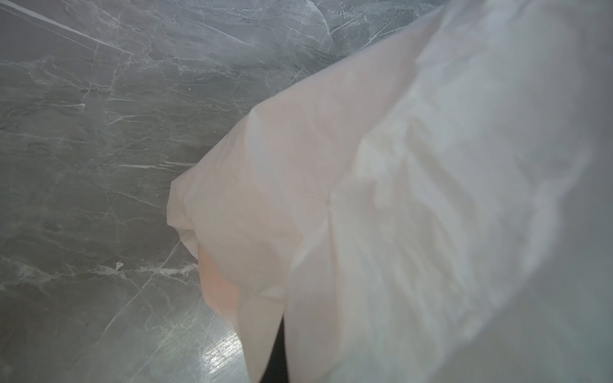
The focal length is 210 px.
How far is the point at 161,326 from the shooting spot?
0.688ft

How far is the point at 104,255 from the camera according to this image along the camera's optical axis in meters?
0.205

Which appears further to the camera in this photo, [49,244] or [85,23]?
[85,23]

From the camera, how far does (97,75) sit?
0.726 ft

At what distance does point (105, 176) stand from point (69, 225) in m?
0.051

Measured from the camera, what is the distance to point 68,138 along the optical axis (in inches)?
8.22

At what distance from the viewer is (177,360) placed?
0.209m

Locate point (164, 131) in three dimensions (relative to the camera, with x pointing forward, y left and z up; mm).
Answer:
(231, 145, 56)

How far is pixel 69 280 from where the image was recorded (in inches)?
7.73

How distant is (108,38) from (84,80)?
0.166ft

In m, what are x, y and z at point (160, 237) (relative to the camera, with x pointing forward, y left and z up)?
(0.218, 0.142, -0.047)

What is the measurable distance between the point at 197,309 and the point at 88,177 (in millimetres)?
161

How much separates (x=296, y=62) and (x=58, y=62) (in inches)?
9.79

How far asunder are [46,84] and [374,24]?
0.398 m

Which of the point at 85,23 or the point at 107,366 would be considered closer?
the point at 107,366

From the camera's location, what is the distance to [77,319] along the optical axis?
0.195 metres

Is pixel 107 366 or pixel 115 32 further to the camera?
pixel 115 32

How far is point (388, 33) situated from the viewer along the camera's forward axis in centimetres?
32.0

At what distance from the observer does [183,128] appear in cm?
23.5

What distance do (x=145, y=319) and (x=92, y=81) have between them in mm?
230

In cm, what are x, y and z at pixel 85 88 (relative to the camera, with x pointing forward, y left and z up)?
(21.7, 21.8, 9.5)
